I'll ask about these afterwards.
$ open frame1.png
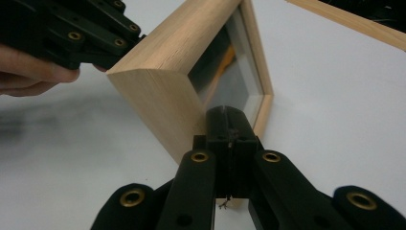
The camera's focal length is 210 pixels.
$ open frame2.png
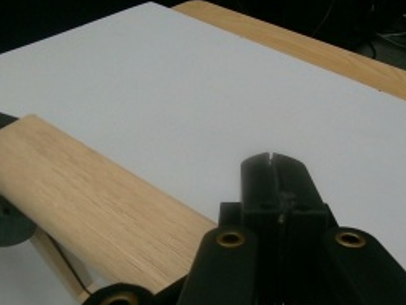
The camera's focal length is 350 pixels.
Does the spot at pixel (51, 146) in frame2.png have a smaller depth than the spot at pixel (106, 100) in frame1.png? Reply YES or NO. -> YES
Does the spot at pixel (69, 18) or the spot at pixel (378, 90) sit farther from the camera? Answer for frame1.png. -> spot at pixel (378, 90)
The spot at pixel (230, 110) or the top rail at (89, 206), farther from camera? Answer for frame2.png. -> spot at pixel (230, 110)
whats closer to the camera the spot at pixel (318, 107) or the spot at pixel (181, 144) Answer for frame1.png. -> spot at pixel (181, 144)
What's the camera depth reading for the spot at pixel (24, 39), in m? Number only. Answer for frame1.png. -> 0.108
